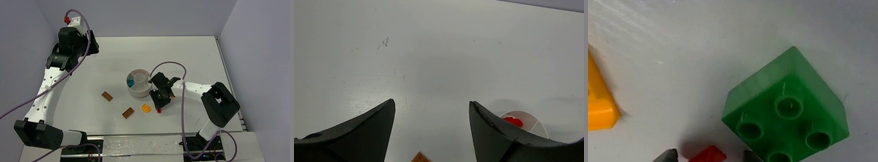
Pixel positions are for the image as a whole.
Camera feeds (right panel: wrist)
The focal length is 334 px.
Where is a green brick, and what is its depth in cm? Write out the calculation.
Position in the image: (787, 121)
Edge pixels: (748, 147), (826, 83)
Size in the image = sqrt((826 - 748)**2 + (147 - 83)**2) = 101 px
Real size ~ 3.6 cm
Depth = focal length * real size / size in the image = 334 * 3.6 / 101 = 11.9 cm
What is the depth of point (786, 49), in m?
0.117
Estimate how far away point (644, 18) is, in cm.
12.0
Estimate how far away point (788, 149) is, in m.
0.114
